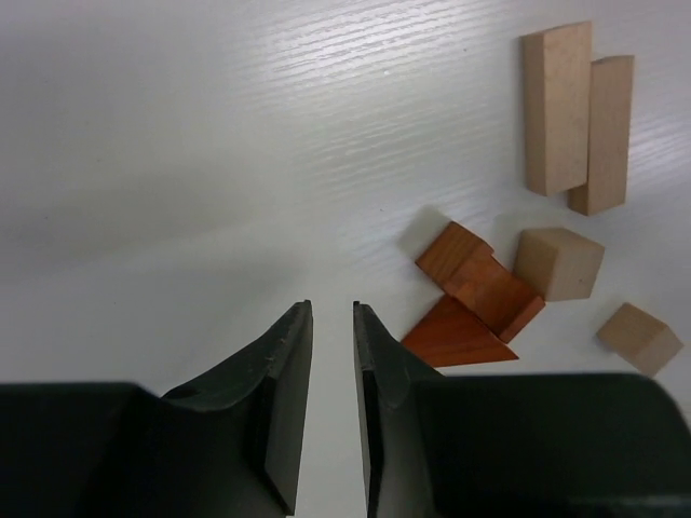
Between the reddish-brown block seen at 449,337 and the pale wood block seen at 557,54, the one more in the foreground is the pale wood block.
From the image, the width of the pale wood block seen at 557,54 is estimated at 2.9 centimeters.
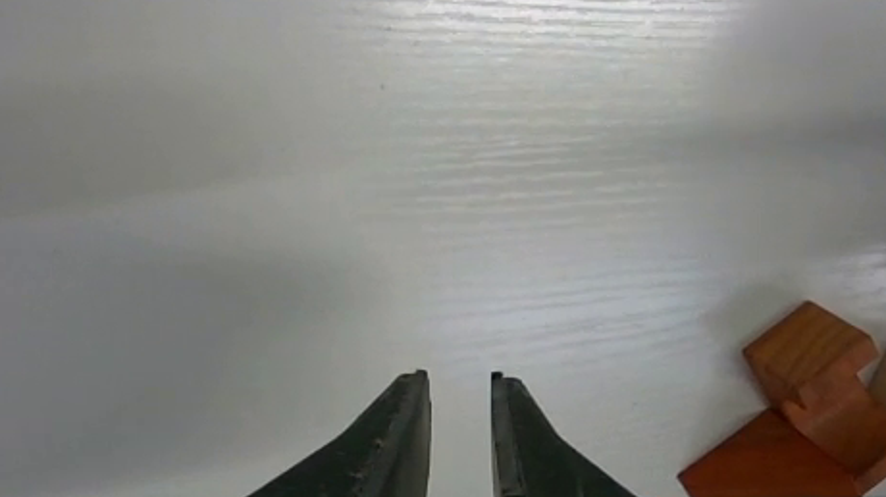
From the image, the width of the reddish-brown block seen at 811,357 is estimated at 3.5 centimeters.
